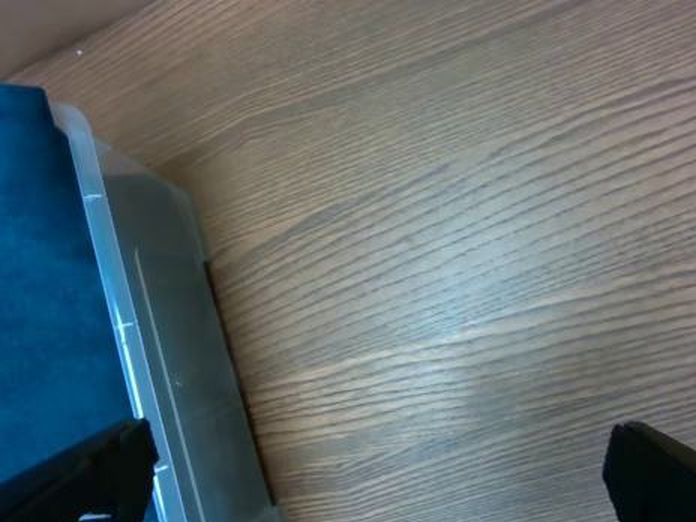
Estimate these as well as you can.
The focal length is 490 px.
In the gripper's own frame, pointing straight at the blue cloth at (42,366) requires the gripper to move down.
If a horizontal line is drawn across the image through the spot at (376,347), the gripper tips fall below it.
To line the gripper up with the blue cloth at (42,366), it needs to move 20.7 centimetres to the left.
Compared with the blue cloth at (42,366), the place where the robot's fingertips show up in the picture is lower.
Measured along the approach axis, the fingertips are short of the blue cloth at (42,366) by 16.9 centimetres.
